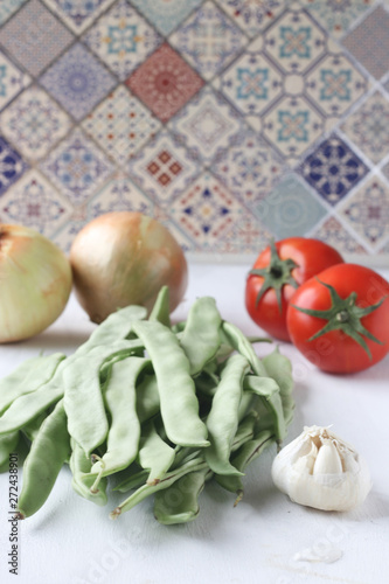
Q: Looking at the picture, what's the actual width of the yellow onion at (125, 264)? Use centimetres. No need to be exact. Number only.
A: 8
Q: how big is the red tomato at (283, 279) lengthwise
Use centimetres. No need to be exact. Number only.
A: 7
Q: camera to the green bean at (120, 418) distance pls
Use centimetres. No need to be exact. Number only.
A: 56
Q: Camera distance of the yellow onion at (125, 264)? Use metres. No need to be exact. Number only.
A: 0.75
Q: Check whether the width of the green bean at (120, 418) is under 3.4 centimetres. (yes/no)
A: yes
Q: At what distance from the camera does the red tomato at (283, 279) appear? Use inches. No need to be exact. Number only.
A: 29
